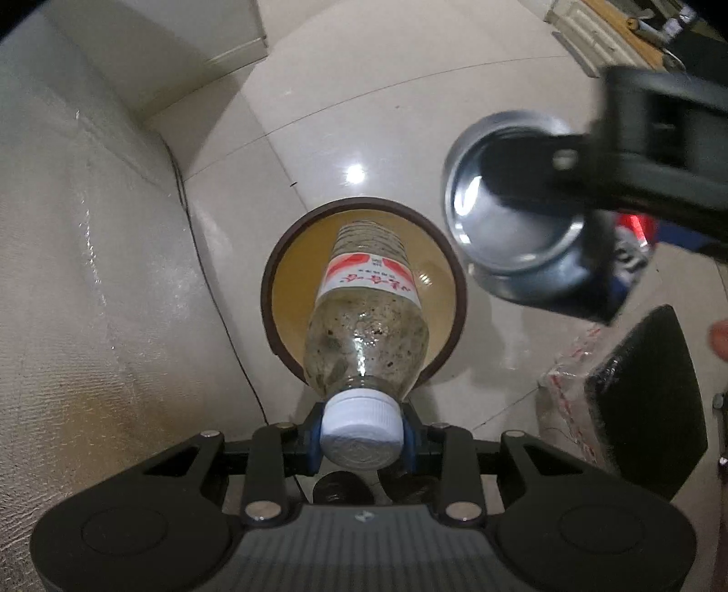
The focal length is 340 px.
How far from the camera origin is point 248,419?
52.4 cm

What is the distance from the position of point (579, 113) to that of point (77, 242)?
1171 millimetres

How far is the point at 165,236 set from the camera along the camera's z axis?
0.49 meters

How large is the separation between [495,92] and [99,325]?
3.185ft

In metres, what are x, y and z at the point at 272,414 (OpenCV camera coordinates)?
(-0.173, 0.157, 0.622)

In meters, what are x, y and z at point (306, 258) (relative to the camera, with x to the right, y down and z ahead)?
(-0.070, -0.091, 0.411)

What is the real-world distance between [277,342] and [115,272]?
21.3 centimetres

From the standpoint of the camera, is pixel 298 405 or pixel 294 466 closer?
pixel 294 466

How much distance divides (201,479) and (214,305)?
570mm

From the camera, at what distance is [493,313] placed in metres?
0.65

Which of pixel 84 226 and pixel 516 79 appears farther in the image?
pixel 516 79

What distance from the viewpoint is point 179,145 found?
65.1 cm

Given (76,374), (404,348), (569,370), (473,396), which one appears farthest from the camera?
(473,396)

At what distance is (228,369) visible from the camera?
0.53 metres

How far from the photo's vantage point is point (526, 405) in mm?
639

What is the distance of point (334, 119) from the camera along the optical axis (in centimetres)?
66.4

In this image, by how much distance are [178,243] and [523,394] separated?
28.84 inches

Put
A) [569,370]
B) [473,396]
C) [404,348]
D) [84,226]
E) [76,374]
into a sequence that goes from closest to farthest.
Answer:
[404,348] < [76,374] < [84,226] < [569,370] < [473,396]

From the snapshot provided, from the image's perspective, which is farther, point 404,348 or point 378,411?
point 404,348

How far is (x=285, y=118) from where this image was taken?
66.1 cm

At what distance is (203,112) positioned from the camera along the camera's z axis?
658 mm

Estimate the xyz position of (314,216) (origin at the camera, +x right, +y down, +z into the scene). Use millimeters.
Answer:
(-57, -135, 378)

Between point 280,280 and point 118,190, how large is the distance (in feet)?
0.96
